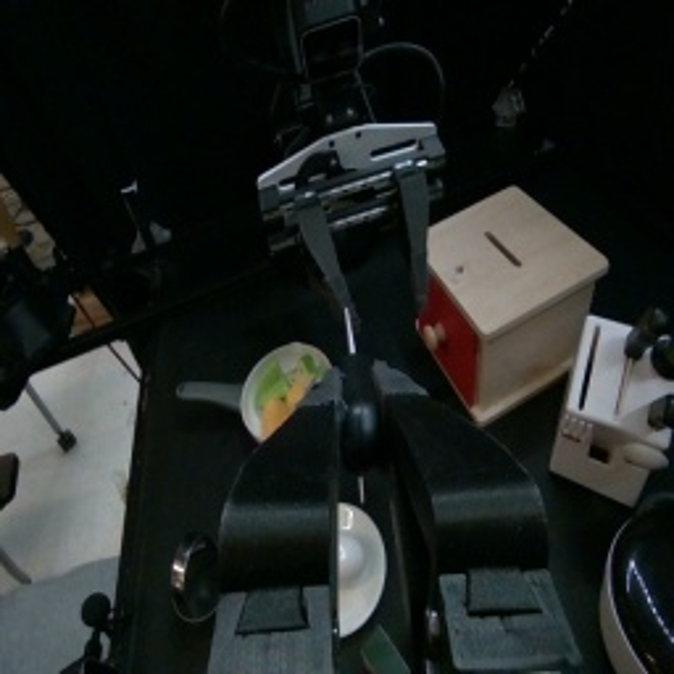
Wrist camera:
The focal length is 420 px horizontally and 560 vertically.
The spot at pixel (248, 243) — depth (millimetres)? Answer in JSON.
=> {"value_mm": 866}
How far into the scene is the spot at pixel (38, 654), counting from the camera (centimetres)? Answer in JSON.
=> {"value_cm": 57.5}
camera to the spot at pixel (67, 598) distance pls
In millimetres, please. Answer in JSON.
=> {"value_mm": 620}
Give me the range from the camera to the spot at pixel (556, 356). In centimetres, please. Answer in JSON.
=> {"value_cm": 47.7}
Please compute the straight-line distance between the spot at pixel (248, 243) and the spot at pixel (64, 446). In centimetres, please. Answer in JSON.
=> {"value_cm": 123.5}
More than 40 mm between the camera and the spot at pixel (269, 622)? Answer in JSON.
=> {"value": true}
